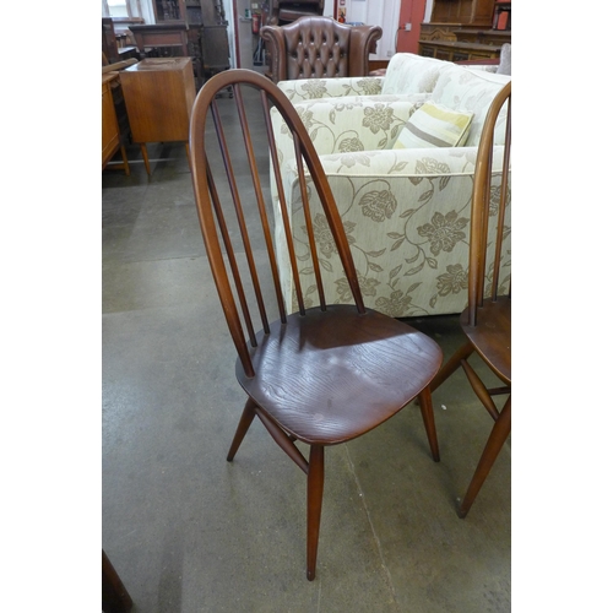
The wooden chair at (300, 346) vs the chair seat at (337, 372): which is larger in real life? the wooden chair
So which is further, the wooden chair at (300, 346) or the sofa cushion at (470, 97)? the sofa cushion
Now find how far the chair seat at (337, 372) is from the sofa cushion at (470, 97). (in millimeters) about 1196 mm
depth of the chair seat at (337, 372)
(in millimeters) about 1041 mm
